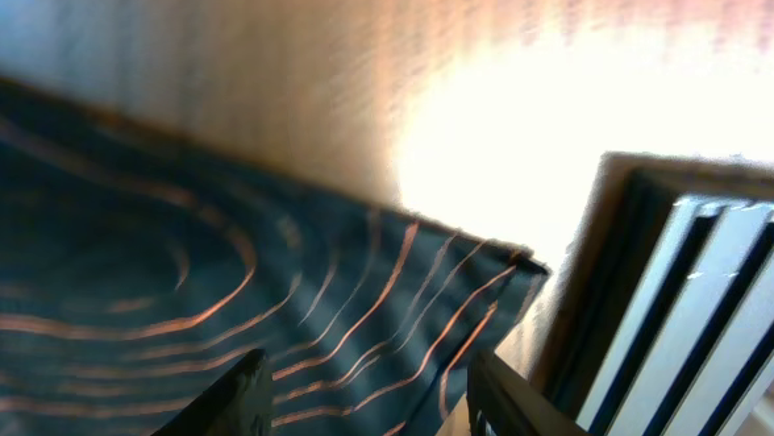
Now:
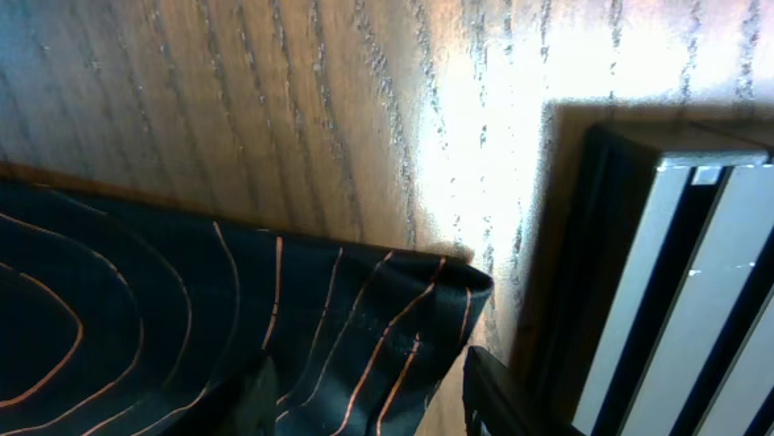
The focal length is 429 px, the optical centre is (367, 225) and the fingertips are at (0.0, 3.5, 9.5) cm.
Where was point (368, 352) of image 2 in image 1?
[450, 315]
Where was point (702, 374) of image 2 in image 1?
[688, 359]
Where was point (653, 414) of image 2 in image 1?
[649, 390]
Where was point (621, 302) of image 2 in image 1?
[640, 295]
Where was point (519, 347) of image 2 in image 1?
[556, 326]
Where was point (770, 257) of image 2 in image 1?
[747, 270]
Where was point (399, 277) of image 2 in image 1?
[487, 260]
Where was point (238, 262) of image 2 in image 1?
[380, 239]
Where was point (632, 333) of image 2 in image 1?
[644, 322]
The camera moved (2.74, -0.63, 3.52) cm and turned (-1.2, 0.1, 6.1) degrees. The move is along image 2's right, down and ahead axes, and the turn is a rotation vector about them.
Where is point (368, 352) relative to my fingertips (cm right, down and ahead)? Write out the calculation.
Same point in image 1: (450, 315)
Lens distortion: small
With the camera's turn undone = (450, 315) rotated by (1.2, -0.1, -6.1) degrees = (457, 296)
Shift in x = 457 - 368 = 89 px
Pixels from centre = 457 - 367 = 90 px
Depth = (focal length × move right - pixels from centre × move ahead) / shift = (429 × 2.74 - 90 × 3.52) / 89 = (1175.46 - 316.8) / 89 = 858.66 / 89 = 9.6 cm
Right of the camera = (x - centre x) × depth / focal length = (368 - 367) × 9.6 / 429 = 0.0 cm
Down from the camera = (y - centre y) × depth / focal length = (352 - 225) × 9.6 / 429 = 2.8 cm
From the fingertips = (right, down, depth) - fingertips = (0.0, 2.8, 9.6) - (0.0, 3.5, 9.5) = (0.0, -0.7, 0.1) cm
Between the fingers? yes
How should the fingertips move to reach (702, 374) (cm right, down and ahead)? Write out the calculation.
Same point in image 1: (688, 359)
Lens distortion: small
With the camera's turn undone = (688, 359) rotated by (1.2, -0.1, -6.1) degrees = (697, 315)
Shift in y = 315 - 374 = -59 px
Pixels from centre = 315 - 225 = 90 px
Depth = (focal length × move down - pixels from centre × move ahead) / shift = (429 × (-0.63) - 90 × 3.52) / (-59) = (-270.27 - 316.8) / (-59) = -587.07 / (-59) = 10.0 cm
Right of the camera = (x - centre x) × depth / focal length = (702 - 367) × 10.0 / 429 = 7.8 cm
Down from the camera = (y - centre y) × depth / focal length = (374 - 225) × 10.0 / 429 = 3.5 cm
From the fingertips = (right, down, depth) - fingertips = (7.8, 3.5, 10.0) - (0.0, 3.5, 9.5) = (7.8, 0.0, 0.5) cm
Between the fingers? no
